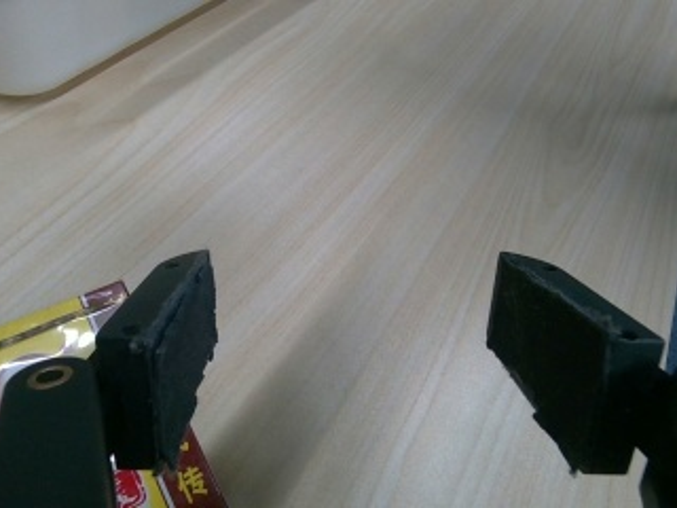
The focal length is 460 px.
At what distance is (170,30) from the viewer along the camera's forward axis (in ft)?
0.707

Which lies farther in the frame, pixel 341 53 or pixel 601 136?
pixel 601 136

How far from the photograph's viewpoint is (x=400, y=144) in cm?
22.0

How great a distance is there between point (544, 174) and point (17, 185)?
0.765 feet

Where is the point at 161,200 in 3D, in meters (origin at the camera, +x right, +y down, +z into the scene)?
(-0.066, -0.020, 0.169)

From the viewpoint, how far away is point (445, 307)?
0.181 m

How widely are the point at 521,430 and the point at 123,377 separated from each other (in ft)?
0.474

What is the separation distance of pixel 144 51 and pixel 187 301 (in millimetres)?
172

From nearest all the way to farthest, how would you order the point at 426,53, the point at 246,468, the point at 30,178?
the point at 246,468, the point at 30,178, the point at 426,53

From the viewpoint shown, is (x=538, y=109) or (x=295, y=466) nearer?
(x=295, y=466)

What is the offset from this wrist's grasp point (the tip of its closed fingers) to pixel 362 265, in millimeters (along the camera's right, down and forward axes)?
(6, -3, 66)

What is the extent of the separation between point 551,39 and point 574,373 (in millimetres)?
302

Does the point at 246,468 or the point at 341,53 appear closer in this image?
the point at 246,468

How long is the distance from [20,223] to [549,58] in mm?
305

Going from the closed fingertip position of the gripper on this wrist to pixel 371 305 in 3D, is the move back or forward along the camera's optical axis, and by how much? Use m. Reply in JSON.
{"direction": "forward", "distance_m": 0.058}

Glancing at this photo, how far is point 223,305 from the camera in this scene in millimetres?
156

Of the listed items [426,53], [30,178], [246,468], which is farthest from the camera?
[426,53]

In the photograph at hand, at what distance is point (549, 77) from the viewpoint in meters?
0.286

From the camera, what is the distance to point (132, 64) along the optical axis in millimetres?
198

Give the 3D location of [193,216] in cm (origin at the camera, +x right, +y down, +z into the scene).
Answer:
(-5.4, -1.4, 16.9)

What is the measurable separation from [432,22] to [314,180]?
0.156 meters

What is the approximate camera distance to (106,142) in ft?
0.572

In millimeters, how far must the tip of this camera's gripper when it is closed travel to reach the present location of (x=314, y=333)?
52

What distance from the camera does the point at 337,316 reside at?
16.6 cm

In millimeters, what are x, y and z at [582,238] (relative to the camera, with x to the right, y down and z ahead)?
(115, -7, 222)

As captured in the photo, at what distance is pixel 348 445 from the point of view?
0.145 m

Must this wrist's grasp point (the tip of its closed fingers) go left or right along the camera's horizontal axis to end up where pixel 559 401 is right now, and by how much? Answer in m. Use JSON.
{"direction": "right", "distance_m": 0.035}
